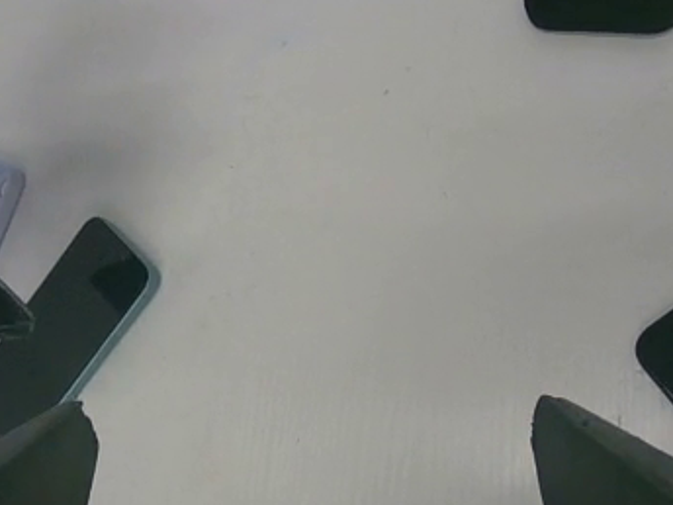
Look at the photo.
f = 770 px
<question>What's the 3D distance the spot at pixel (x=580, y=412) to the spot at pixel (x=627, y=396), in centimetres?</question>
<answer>About 21.5 cm.</answer>
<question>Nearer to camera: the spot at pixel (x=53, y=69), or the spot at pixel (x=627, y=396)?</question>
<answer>Should be the spot at pixel (x=627, y=396).</answer>
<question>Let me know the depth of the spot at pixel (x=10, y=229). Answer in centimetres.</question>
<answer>Depth: 51.2 cm.</answer>
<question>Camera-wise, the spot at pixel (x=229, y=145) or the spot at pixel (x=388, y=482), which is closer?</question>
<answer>The spot at pixel (x=388, y=482) is nearer the lens.</answer>
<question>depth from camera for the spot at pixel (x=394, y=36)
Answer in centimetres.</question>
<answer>Around 43.4 cm.</answer>
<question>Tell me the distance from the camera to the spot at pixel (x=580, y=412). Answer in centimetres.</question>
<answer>Around 13.0 cm.</answer>
